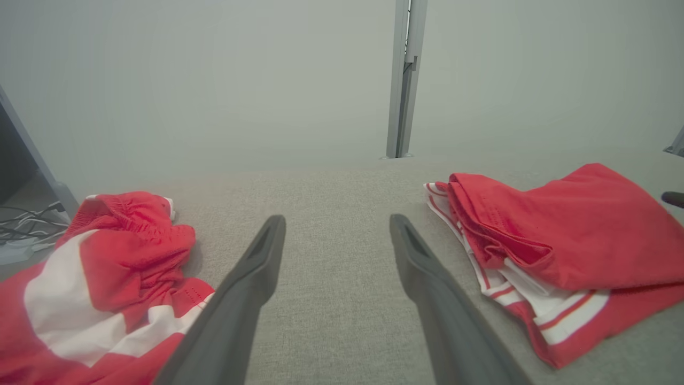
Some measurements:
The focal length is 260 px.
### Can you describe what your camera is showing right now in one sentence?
Two red and white garments lie on a grey surface, a crumpled one on the left and a folded one on the right, with my two gripper fingers between them.

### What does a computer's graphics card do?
It produces the images that a computer shows on its screen.

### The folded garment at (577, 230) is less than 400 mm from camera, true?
Yes

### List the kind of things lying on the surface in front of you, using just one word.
Clothes

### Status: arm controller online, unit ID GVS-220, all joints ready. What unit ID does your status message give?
GVS-220

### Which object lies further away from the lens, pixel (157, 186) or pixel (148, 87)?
Pixel (148, 87)

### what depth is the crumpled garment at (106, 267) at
175 mm

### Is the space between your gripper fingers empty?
Yes, it's empty.

